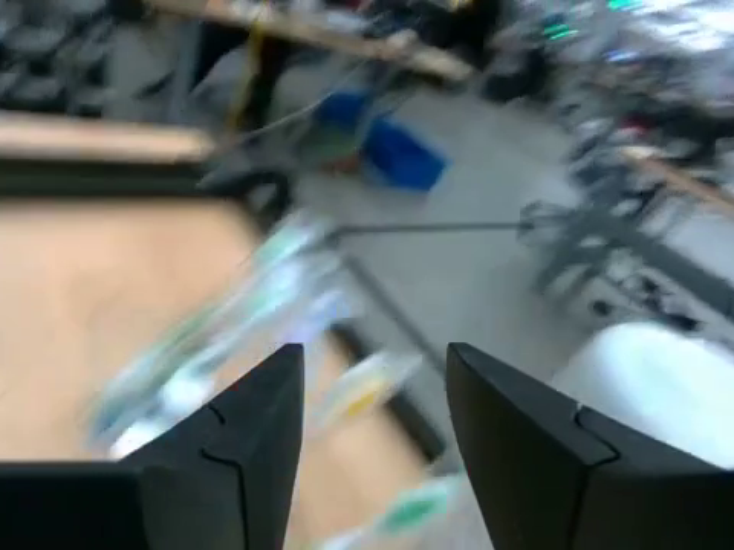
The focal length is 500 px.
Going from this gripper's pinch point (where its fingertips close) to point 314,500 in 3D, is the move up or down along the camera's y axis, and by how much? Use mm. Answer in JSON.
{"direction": "down", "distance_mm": 134}

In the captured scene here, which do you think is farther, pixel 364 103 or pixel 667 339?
pixel 364 103

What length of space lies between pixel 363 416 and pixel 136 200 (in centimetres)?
33.3

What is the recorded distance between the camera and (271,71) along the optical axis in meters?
2.53

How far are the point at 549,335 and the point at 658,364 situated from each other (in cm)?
231.9

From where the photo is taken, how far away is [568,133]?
17.781 ft

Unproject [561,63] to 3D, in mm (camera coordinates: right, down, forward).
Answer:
(1901, -2086, 5019)

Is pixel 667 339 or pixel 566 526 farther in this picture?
pixel 667 339

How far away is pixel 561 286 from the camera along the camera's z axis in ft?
9.48

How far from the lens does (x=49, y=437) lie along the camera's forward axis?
29.1cm

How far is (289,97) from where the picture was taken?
3.31m

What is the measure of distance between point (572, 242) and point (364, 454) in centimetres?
262.9

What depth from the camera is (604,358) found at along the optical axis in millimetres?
205

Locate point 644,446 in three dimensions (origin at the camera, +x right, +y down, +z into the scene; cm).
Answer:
(3.5, 2.2, 6.5)

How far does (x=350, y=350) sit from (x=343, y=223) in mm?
2060

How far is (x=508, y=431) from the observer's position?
79 mm

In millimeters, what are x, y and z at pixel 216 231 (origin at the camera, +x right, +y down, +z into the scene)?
(-168, -48, 537)

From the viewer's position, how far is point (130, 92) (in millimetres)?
2526

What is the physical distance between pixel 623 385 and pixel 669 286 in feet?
9.26

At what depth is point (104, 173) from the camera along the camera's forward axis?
0.51m

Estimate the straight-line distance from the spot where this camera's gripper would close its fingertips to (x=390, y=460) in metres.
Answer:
0.30

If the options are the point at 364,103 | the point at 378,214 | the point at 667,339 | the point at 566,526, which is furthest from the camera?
the point at 364,103

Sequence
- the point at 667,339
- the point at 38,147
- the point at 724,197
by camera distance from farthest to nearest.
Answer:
the point at 724,197, the point at 38,147, the point at 667,339

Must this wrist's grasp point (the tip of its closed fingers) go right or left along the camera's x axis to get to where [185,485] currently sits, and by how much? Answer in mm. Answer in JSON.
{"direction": "left", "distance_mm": 17}

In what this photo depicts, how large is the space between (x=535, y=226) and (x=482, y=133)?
172.1 centimetres

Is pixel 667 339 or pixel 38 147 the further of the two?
pixel 38 147

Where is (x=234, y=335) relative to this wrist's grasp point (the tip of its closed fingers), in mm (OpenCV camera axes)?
(-68, 11, 132)
